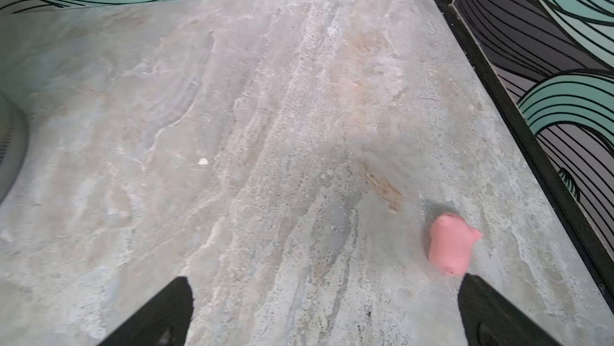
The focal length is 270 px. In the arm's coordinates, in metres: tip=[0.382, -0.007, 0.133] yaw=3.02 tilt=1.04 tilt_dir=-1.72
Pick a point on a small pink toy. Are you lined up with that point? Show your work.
Small pink toy: pixel (450, 246)
Spot straight below the gripper: (314, 308)
Offset right in the image ≈ 0.102 m
Offset up in the image ≈ 0.037 m
Image right, in the arm's axes = (cos(yaw), sin(yaw)) = (cos(3.02), sin(3.02)) = (-0.993, 0.121)
Image up, in the arm's axes = (-sin(yaw), cos(yaw)) = (-0.121, -0.993)
Move = offset right * image right + offset up * image up = 0.102 * (-0.993, 0.121) + 0.037 * (-0.121, -0.993) = (-0.106, -0.024) m
New position = tip + move = (0.382, -0.007) + (-0.106, -0.024) = (0.276, -0.031) m
Distance to move = sqrt((-0.106)^2 + (-0.024)^2) = 0.109 m
Lined up (within 0.02 m)? 0.109 >= 0.02, so no
